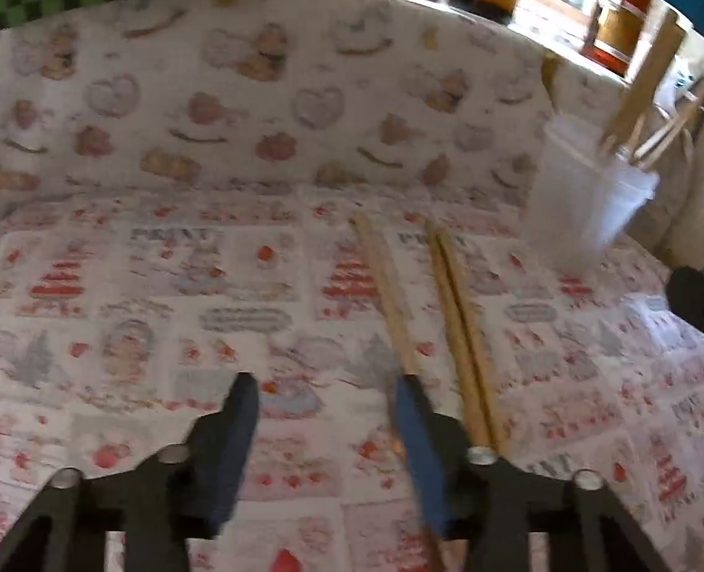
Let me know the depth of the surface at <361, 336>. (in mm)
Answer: 190 millimetres
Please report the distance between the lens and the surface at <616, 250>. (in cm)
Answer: 32.0 centimetres
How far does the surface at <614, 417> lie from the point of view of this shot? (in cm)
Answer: 17.8 centimetres
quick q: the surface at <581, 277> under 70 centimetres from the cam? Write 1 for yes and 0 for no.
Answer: 1
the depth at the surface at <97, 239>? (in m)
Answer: 0.201 metres
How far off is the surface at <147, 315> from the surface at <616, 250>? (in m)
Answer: 0.410 metres
